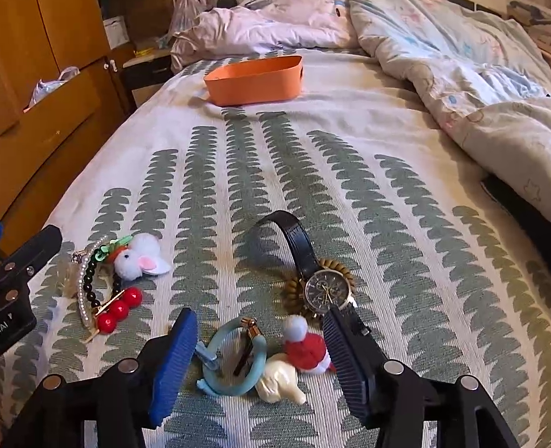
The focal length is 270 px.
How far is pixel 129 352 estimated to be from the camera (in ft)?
0.626

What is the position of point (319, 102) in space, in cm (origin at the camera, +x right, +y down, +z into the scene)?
(8.7, -23.4, 49.2)

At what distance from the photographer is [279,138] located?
402mm

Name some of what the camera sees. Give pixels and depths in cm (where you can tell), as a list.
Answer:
- red santa-hat trinket (306, 346)
- black-strap wristwatch (326, 291): 20.7 cm
- teal bangle (233, 360)

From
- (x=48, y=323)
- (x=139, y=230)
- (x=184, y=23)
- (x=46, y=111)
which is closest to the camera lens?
(x=48, y=323)

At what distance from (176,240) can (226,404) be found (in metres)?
0.180

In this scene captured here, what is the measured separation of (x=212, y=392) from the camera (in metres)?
0.160

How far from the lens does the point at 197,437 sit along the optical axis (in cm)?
14.4

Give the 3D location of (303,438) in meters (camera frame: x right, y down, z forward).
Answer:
(0.021, 0.143, 0.144)

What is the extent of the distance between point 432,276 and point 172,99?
2.074ft

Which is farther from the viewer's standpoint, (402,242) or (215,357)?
(402,242)

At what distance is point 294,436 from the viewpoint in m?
0.146

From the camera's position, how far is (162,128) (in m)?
0.472

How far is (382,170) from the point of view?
0.314m

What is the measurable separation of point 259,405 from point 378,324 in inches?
4.29

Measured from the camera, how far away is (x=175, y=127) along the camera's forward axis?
18.53 inches

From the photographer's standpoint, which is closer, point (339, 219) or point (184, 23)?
point (339, 219)

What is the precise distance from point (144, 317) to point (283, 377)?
0.141 meters
